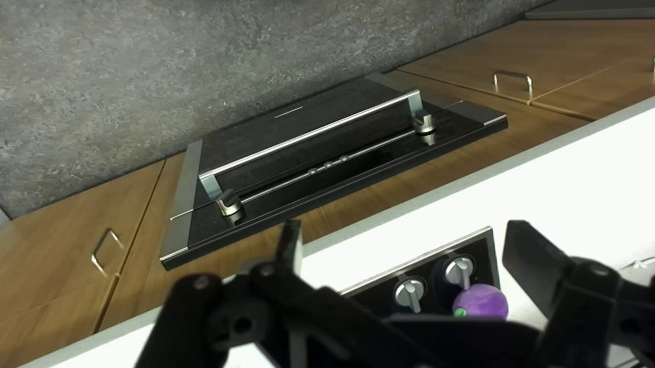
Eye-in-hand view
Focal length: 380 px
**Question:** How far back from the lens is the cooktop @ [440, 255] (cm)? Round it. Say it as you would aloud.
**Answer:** fifty-one centimetres

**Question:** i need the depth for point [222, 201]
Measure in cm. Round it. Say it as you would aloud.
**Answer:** sixty-two centimetres

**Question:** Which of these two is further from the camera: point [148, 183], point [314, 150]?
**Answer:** point [148, 183]

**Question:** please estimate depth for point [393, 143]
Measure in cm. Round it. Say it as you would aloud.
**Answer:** sixty-eight centimetres

